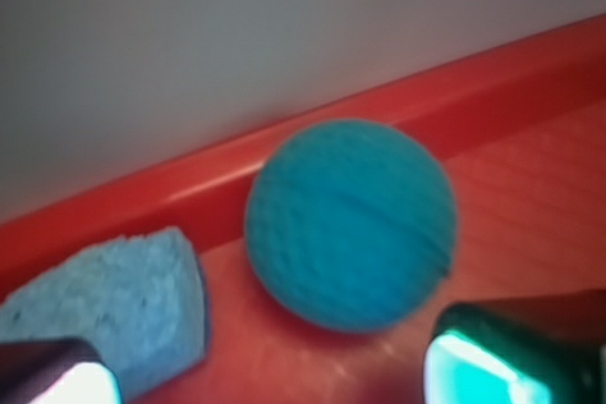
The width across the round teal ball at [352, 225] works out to 3.8 cm.
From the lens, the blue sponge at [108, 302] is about 8.1 cm away.
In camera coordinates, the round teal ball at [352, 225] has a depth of 7.0 cm.
